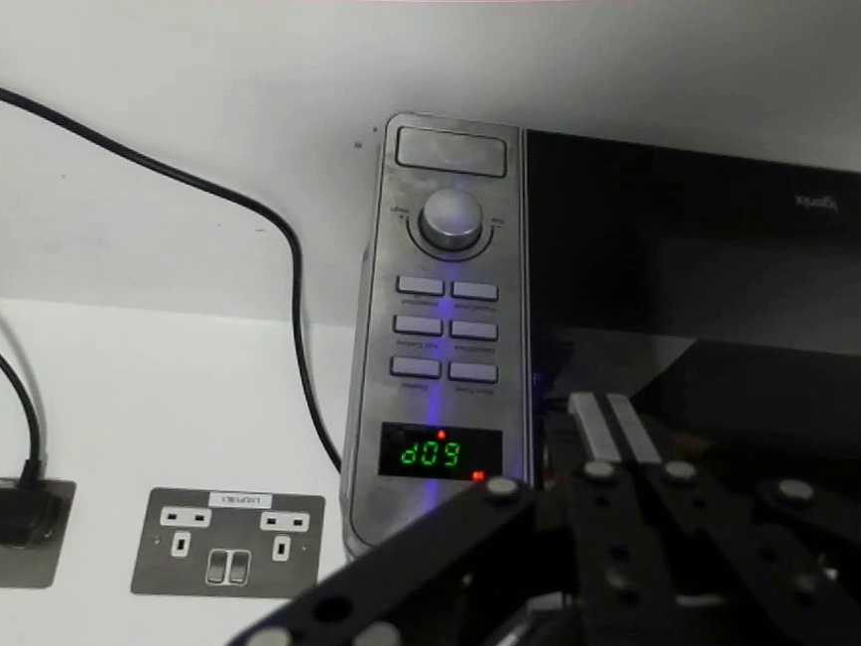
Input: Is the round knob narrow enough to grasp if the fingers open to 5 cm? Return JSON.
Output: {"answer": true}
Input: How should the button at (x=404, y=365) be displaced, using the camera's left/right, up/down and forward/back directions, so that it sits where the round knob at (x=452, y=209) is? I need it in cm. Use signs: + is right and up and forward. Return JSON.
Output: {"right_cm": 2.2, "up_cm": 7.7, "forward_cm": 2.7}
